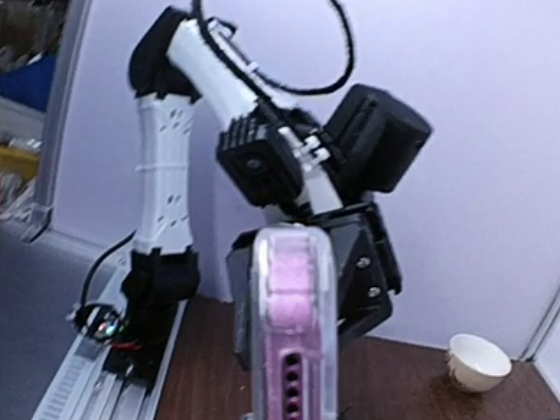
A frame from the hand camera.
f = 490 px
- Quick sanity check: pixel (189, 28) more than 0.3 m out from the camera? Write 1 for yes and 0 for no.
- 1
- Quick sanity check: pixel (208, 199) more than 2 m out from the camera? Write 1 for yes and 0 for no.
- 0
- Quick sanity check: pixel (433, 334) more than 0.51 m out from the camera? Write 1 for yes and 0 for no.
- 1
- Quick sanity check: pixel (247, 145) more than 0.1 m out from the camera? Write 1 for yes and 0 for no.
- 1
